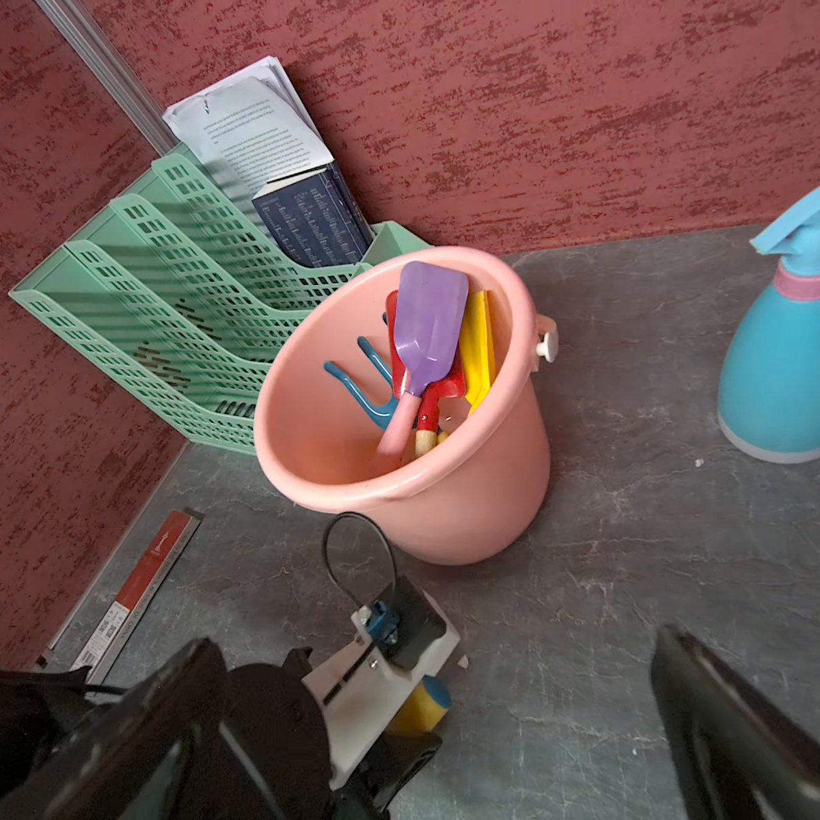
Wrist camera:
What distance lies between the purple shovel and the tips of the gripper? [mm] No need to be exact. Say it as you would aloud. three hundred seven millimetres
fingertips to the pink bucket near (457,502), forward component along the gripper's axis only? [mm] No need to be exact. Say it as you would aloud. one hundred seventy-three millimetres
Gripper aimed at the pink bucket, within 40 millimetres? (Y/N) N
